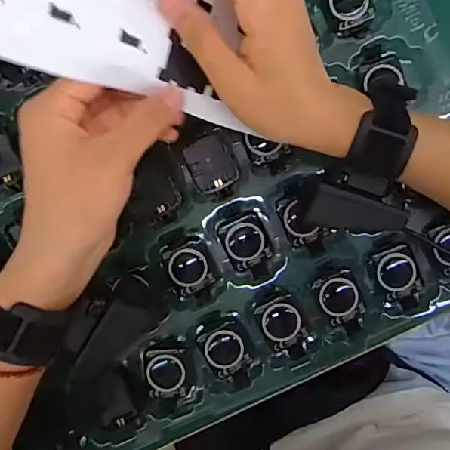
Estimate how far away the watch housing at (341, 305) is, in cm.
34.2
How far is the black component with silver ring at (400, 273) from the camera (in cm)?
34.1
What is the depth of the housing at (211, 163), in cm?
33.4
